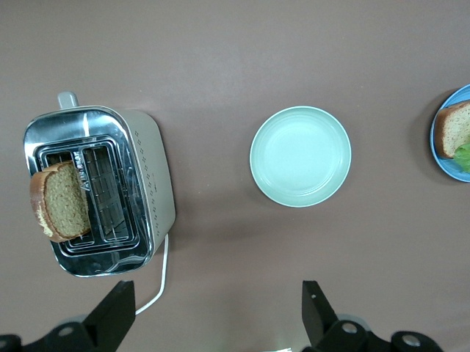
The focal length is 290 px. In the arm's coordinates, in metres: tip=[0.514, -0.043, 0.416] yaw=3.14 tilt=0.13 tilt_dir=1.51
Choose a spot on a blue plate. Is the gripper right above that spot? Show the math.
Blue plate: pixel (301, 147)
Spot straight below the gripper: (233, 165)
Error right in the image: about 0.137 m
Error up in the image: about 0.034 m
Image right, in the arm's axes = (cos(yaw), sin(yaw)) = (cos(3.14), sin(3.14)) = (-1.000, 0.002)
Image up, in the arm's axes = (-sin(yaw), cos(yaw)) = (-0.002, -1.000)
Move = error right * image right + error up * image up = 0.137 * (-1.000, 0.002) + 0.034 * (-0.002, -1.000) = (-0.137, -0.034) m
New position = tip + move = (0.514, -0.043) + (-0.137, -0.034) = (0.377, -0.077) m
Length of the move = sqrt((-0.137)^2 + (-0.034)^2) = 0.141 m
Lined up (within 0.02 m)? 0.141 >= 0.02, so no
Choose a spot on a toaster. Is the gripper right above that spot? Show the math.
Toaster: pixel (114, 149)
Spot straight below the gripper: (233, 165)
Error right in the image: about -0.159 m
Error up in the image: about 0.056 m
Image right, in the arm's axes = (cos(yaw), sin(yaw)) = (cos(3.14), sin(3.14)) = (-1.000, 0.002)
Image up, in the arm's axes = (-sin(yaw), cos(yaw)) = (-0.002, -1.000)
Move = error right * image right + error up * image up = -0.159 * (-1.000, 0.002) + 0.056 * (-0.002, -1.000) = (0.159, -0.056) m
New position = tip + move = (0.514, -0.043) + (0.159, -0.056) = (0.673, -0.099) m
Length of the move = sqrt(0.159^2 + (-0.056)^2) = 0.169 m
Lined up (within 0.02 m)? 0.169 >= 0.02, so no
